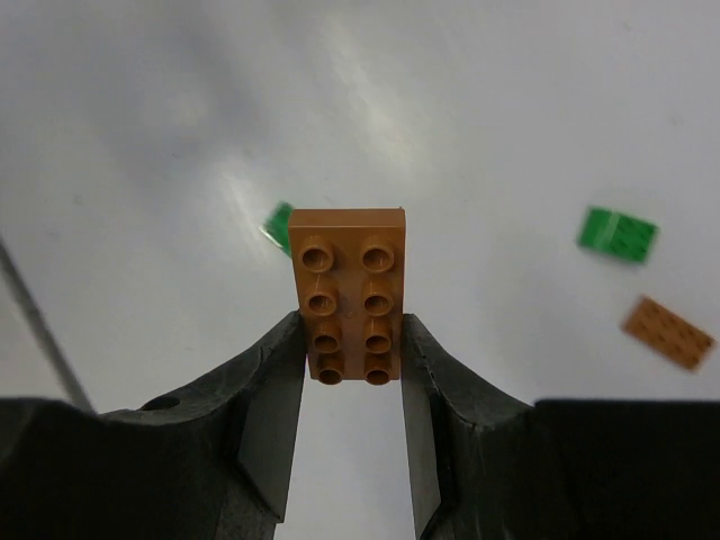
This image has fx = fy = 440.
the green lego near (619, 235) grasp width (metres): 0.032
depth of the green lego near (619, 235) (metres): 0.338
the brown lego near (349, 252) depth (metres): 0.121
